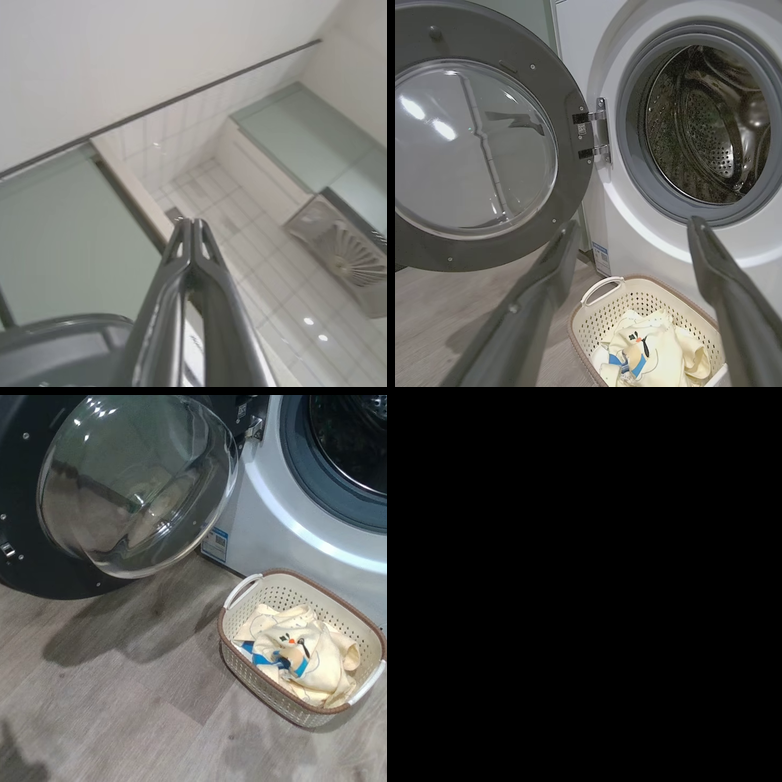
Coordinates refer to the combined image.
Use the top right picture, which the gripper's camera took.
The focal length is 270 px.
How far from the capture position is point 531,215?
0.551m

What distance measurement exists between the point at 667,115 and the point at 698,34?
292 millimetres

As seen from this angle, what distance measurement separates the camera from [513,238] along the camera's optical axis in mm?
556

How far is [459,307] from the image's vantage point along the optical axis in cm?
84.9

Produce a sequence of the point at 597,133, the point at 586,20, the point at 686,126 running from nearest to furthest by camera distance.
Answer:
the point at 586,20 → the point at 597,133 → the point at 686,126

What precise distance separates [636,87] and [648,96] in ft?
0.204

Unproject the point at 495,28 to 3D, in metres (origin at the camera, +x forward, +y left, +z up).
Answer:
(0.412, 0.137, 0.246)

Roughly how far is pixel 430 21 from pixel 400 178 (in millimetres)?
230

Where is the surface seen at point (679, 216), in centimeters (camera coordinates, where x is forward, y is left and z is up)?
(50.5, -18.0, -4.7)

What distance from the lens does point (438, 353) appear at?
2.309 ft

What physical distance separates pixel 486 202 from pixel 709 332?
47.9 cm

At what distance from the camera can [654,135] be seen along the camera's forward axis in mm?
602

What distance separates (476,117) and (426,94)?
0.070 m

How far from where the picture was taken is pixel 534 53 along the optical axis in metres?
0.447

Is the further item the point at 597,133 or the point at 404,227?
the point at 597,133

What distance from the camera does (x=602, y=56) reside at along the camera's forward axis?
19.43 inches

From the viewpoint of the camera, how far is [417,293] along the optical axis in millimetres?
947

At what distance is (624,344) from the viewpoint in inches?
20.09

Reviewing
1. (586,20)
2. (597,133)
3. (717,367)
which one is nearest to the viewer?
(717,367)

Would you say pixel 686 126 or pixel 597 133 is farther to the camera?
pixel 686 126

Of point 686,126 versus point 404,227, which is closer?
point 404,227

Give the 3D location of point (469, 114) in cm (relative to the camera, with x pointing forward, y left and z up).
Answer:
(44.5, 18.4, 12.5)

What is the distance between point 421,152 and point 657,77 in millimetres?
424
